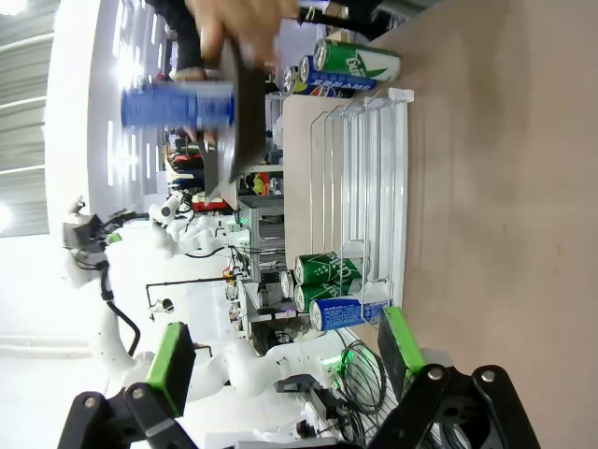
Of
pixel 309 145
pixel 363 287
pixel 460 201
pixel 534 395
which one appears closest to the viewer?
pixel 534 395

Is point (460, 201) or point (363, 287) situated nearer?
point (460, 201)

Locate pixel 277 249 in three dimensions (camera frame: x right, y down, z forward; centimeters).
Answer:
(-18.5, 14.3, 281.8)

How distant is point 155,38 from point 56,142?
11.161 feet

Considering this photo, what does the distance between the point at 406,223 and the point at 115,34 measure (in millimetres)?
4749

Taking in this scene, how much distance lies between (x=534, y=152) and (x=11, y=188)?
4.452m

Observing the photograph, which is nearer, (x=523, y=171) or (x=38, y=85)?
(x=523, y=171)

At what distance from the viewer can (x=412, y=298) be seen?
0.512 m

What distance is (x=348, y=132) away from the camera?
2.190ft

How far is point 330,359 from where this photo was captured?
1.072m

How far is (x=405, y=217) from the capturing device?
51.5 cm

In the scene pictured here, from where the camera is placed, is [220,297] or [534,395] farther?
[220,297]

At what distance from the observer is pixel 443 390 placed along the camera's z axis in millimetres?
90

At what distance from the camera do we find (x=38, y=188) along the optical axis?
10.042 ft

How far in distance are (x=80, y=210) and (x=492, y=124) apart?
0.919 m

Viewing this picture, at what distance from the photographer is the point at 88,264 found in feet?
2.575

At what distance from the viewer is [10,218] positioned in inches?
116.56

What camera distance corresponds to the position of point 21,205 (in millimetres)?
2996

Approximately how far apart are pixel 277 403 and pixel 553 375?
10.598 feet

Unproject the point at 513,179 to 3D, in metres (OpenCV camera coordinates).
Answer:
(0.233, -0.057, 0.316)

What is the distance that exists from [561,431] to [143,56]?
6.258 m

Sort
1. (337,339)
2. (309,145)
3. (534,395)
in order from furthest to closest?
(337,339), (309,145), (534,395)

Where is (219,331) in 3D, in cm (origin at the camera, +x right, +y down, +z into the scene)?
(-79.8, 98.9, 322.5)
